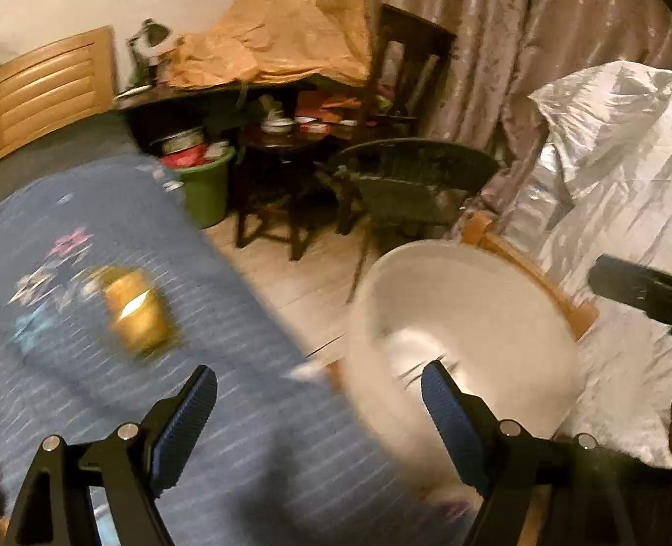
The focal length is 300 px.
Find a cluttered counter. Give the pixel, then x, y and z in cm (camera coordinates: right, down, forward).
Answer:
(218, 92), at (-45.2, -72.5, 97.6)

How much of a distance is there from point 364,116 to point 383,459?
1088 mm

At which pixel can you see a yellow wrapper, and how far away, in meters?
(138,313), 0.193 meters

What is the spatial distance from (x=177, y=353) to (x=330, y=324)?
73.9cm

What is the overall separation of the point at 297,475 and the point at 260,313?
14.9cm

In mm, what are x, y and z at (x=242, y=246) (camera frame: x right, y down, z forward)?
(-359, -106, 1125)

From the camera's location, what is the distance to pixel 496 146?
1.002 metres

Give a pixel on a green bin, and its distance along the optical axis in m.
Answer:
[207,188], 1.059 m

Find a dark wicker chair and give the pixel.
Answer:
[415, 184]

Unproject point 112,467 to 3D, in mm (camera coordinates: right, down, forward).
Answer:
(-55, 47, 47)

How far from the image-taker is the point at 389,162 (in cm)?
70.2

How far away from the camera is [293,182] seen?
3.199ft

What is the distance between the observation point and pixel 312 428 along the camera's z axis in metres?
0.185

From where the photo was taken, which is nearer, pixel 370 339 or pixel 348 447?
pixel 348 447

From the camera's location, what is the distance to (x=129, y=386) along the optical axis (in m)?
0.175

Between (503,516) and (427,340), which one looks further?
(427,340)

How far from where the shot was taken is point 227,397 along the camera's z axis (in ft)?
0.613

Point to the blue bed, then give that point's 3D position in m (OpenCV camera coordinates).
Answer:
(73,272), at (-0.303, -0.007, 0.251)

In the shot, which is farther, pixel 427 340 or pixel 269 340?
pixel 427 340

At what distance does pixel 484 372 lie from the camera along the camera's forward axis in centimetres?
37.9

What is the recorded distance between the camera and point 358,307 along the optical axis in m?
0.248

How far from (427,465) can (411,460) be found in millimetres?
13
